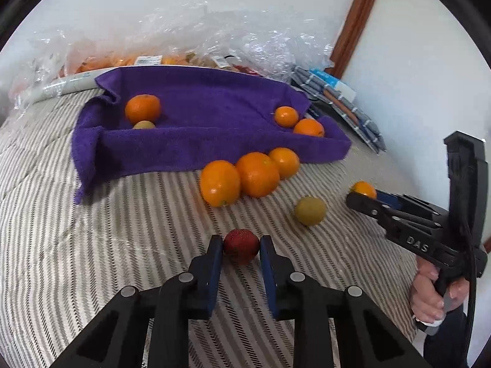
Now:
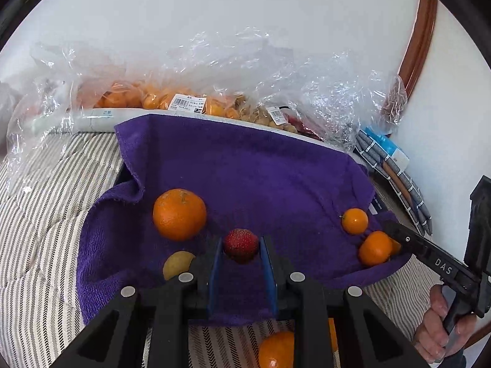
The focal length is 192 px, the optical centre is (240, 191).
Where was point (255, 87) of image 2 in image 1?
[202, 44]
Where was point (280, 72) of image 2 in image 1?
[222, 30]
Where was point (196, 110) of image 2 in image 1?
[155, 64]
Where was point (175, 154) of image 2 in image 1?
[140, 89]
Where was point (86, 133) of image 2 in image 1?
[69, 93]
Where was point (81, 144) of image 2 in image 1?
[67, 100]
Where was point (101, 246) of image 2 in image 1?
[92, 119]
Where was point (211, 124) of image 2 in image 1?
[166, 68]
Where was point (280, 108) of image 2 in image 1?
[225, 57]
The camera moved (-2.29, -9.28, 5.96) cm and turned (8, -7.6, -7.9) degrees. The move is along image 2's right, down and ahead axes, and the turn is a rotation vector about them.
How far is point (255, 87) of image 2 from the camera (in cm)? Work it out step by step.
Match in image 1: (202, 44)
Lens distortion: too large to triangulate
Estimated depth: about 32.0 cm
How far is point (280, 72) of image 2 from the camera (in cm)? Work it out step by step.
Match in image 1: (222, 30)
Lens distortion: too large to triangulate
Estimated depth: about 31.4 cm
